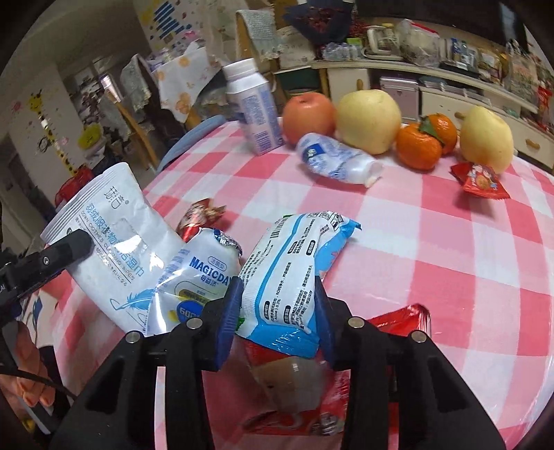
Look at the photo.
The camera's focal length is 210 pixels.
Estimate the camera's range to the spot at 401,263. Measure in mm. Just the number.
134
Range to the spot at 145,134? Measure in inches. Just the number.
53.7
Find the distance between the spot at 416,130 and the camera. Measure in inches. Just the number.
6.7
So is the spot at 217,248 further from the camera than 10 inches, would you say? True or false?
False
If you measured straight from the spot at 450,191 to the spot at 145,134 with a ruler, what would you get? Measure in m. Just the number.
1.886
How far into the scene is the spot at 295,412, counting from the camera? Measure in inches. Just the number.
3.3
